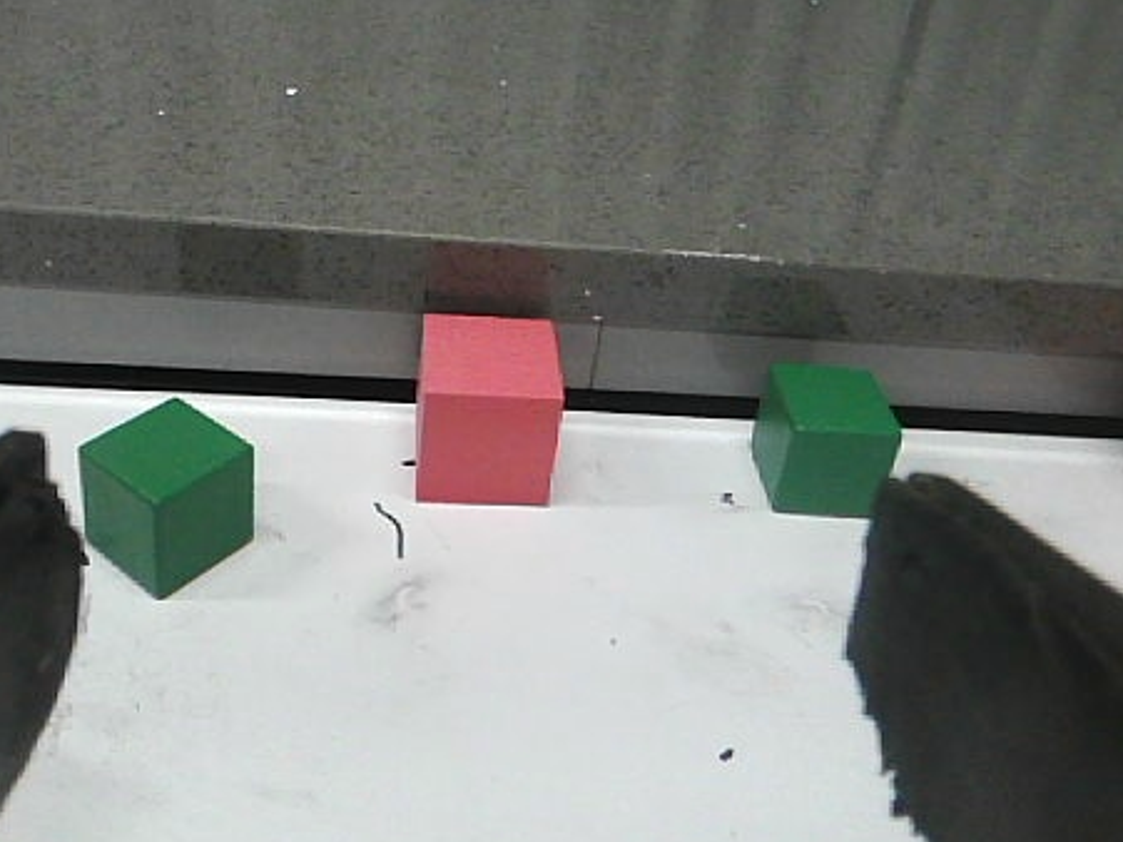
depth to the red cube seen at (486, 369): 20.5 inches
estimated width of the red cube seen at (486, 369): 2.4 inches
